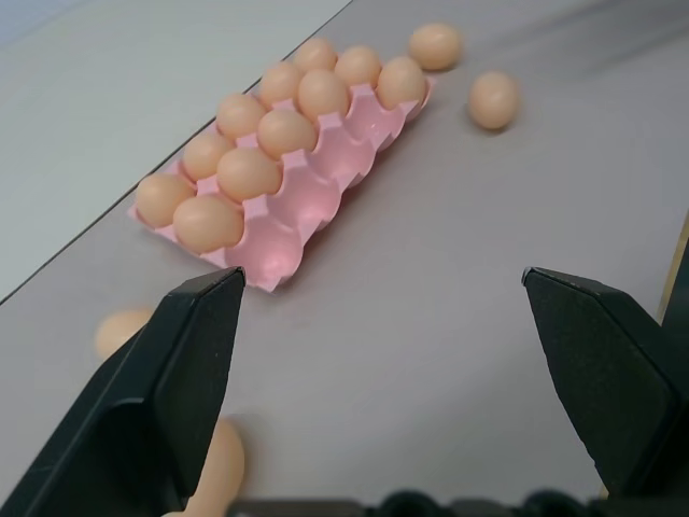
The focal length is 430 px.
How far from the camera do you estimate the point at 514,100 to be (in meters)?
0.314

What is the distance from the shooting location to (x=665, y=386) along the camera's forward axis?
5.9cm

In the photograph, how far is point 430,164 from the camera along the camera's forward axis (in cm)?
32.3

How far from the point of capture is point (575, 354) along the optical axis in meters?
0.083

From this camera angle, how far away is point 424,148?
0.334 meters

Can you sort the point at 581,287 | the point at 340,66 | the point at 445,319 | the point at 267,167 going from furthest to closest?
1. the point at 340,66
2. the point at 267,167
3. the point at 445,319
4. the point at 581,287

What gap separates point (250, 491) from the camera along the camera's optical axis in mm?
211

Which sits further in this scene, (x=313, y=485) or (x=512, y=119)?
(x=512, y=119)

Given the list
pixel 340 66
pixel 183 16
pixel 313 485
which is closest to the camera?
pixel 313 485

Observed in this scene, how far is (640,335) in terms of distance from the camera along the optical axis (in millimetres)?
67

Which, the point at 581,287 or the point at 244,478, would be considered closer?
the point at 581,287

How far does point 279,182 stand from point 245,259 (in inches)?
2.33

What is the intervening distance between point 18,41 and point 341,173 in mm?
506

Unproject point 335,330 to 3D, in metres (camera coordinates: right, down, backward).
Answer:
(-0.006, 0.042, -0.256)

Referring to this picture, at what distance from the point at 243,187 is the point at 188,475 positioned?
234mm

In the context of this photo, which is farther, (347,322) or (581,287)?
(347,322)

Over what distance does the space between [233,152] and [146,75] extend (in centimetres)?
23.8

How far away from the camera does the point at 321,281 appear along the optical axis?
0.278m

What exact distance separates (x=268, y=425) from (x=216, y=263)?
3.98 inches

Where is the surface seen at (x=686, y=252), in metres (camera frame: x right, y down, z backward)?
(0.209, -0.005, -0.256)

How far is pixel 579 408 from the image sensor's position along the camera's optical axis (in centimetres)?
8.1

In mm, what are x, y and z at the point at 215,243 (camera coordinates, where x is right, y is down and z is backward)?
(-81, -10, -268)

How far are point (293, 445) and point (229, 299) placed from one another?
0.156m
